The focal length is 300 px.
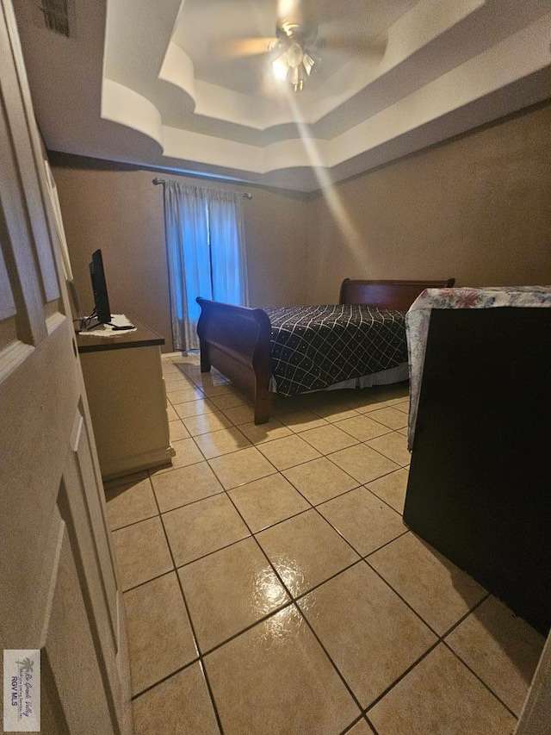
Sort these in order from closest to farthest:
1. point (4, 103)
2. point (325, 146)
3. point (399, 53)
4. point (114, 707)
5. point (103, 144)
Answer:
point (4, 103), point (114, 707), point (399, 53), point (103, 144), point (325, 146)

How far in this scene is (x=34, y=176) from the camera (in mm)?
567

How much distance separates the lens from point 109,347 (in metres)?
1.54

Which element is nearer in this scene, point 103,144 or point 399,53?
point 399,53

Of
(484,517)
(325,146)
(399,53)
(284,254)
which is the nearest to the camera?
(484,517)

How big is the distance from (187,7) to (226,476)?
11.0 feet

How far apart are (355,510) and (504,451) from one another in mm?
750

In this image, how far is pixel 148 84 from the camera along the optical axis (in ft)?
8.38

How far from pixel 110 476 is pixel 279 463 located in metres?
0.95

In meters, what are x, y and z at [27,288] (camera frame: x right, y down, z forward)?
(-0.33, -0.11, 0.40)

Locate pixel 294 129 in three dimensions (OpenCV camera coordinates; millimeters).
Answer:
(228, -2933, 3664)

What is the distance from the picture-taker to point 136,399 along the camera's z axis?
1.67 m

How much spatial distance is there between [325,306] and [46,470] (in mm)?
3782

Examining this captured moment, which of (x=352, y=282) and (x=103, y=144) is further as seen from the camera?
(x=352, y=282)

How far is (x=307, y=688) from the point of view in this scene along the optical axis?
832mm

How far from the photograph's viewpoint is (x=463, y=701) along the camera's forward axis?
0.80 meters

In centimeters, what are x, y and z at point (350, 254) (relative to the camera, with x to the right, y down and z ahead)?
(112, -167, 439)

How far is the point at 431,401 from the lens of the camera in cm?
113

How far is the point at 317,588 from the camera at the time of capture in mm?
1096

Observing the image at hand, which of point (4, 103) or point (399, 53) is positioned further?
point (399, 53)

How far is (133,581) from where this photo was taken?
112 cm

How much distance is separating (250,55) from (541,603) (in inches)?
161

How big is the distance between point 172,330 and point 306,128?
10.1ft
